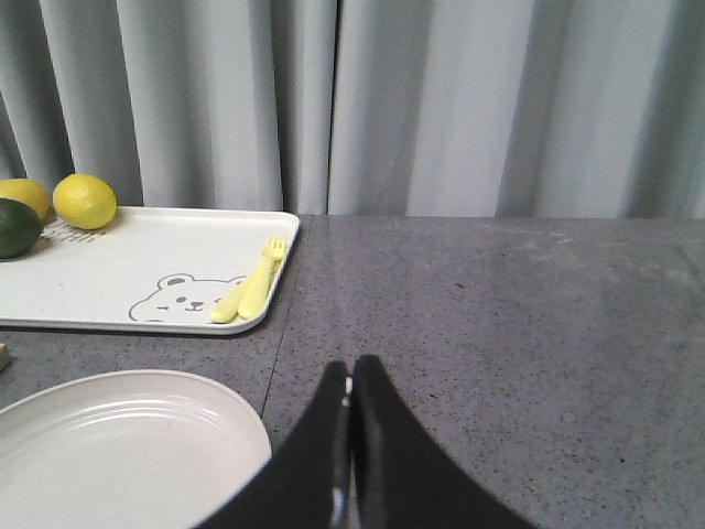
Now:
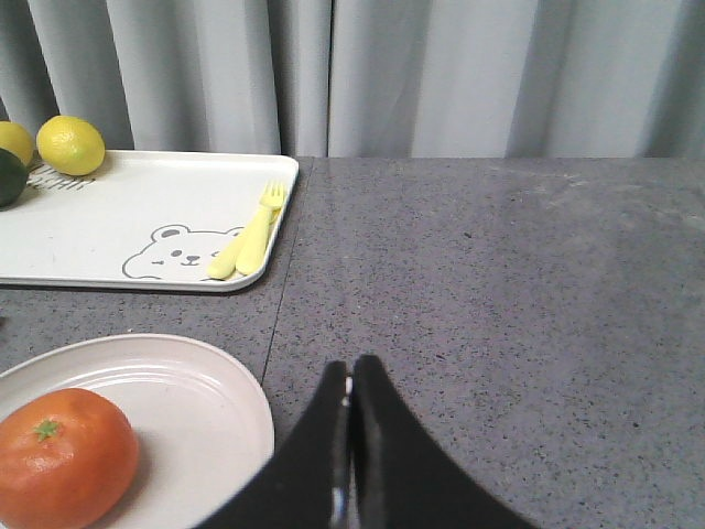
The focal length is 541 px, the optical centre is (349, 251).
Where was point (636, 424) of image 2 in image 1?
[622, 460]
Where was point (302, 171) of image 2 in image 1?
[303, 226]
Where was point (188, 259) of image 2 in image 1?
[192, 305]
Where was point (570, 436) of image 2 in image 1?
[559, 471]
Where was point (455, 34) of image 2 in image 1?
[445, 104]
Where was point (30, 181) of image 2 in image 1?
[43, 234]
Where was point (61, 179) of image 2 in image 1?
[72, 232]
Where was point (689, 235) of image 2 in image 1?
[670, 288]
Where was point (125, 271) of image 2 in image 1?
[131, 315]
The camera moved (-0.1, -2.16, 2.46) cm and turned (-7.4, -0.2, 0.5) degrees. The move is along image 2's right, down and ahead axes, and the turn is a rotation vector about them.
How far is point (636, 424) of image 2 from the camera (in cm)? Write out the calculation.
Same point in image 1: (622, 460)
Lens distortion: small
Without the rotation = (622, 460) rotated by (7.4, 0.2, -0.5) degrees = (615, 381)
Parallax in y = 381 - 424 = -43 px
Pixels from centre = 381 - 251 = 130 px
Depth = (focal length * move down - pixels from centre * move ahead) / parallax = (541 * (-2.16) - 130 * 2.46) / (-43) = (-1168.56 - 319.8) / (-43) = -1488.36 / (-43) = 34.6 cm
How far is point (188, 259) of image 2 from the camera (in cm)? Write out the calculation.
Same point in image 1: (192, 305)
Lens distortion: small
Without the rotation = (192, 305) rotated by (7.4, 0.2, -0.5) degrees = (195, 236)
Parallax in y = 236 - 259 = -23 px
Pixels from centre = 236 - 251 = -15 px
Depth = (focal length * move down - pixels from centre * move ahead) / parallax = (541 * (-2.16) - (-15) * 2.46) / (-23) = (-1168.56 - (-36.9)) / (-23) = -1131.66 / (-23) = 49.2 cm
